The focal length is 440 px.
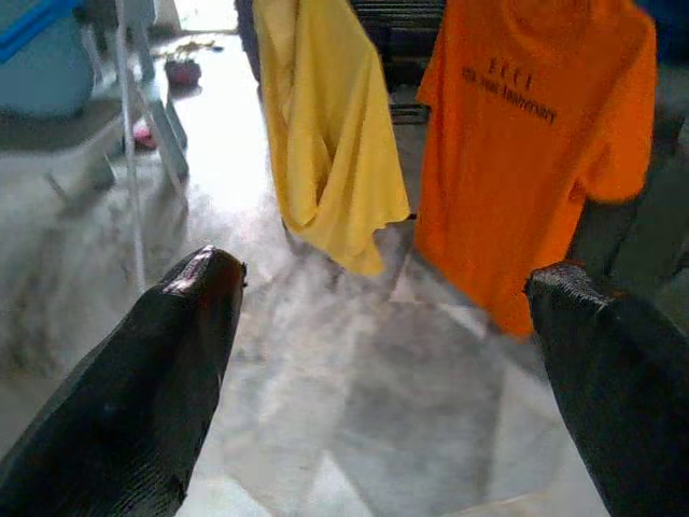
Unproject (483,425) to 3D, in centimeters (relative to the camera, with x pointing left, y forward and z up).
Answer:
(-27.3, 84.1, -33.6)

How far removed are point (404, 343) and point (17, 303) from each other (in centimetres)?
91.9

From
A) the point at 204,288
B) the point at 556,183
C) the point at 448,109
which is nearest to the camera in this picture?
the point at 204,288

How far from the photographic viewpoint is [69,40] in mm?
918

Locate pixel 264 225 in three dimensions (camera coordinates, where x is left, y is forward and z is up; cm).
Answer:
(23.3, 127.4, 8.2)

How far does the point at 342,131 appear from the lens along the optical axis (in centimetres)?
70.9

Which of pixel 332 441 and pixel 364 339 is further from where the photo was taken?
pixel 364 339

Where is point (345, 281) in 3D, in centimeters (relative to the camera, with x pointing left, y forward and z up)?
(-0.3, 111.2, -7.2)

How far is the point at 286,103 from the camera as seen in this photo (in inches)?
30.43

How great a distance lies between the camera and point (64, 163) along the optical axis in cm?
85.2

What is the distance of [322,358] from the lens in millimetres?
941

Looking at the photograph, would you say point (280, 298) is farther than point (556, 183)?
Yes

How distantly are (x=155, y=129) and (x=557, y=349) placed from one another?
1.340 metres

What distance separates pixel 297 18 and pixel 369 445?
75.6 cm

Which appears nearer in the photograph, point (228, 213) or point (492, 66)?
point (492, 66)

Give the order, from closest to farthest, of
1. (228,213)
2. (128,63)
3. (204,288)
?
(204,288), (128,63), (228,213)

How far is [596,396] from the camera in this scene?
0.075 m

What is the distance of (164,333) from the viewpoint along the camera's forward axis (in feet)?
0.217

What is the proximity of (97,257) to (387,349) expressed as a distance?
31.55 inches

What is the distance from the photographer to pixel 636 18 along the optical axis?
0.562m

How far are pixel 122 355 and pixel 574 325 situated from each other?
78 mm

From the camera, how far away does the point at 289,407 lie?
86.2cm

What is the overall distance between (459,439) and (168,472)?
0.858m
